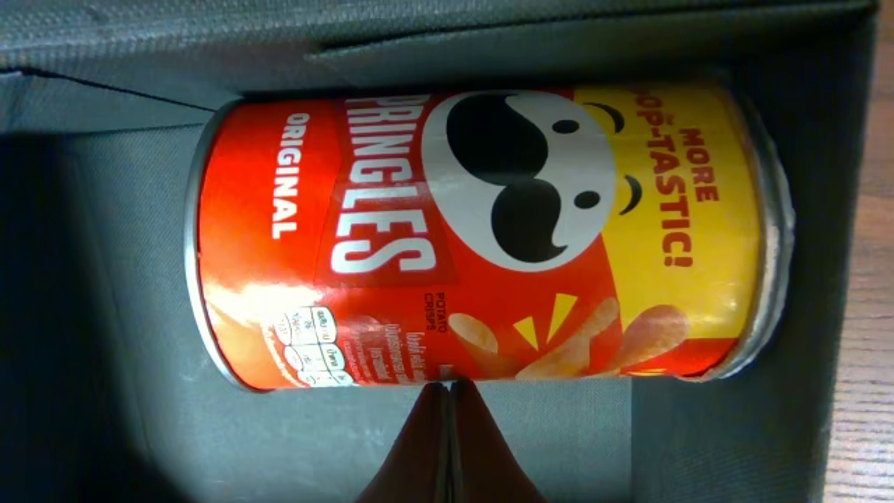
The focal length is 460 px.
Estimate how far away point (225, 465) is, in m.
0.161
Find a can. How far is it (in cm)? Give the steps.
Location: (477, 235)
Edges: (186, 242), (792, 228)
Size in pixels = sqrt((792 - 186)^2 + (242 - 228)^2) = 606 px
Physical size ≈ 11.0 cm
Distance from the camera = focal length * physical size / size in pixels = 460 * 11.0 / 606 = 8.3 cm
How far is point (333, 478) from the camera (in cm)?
16.1
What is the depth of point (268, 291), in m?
0.082
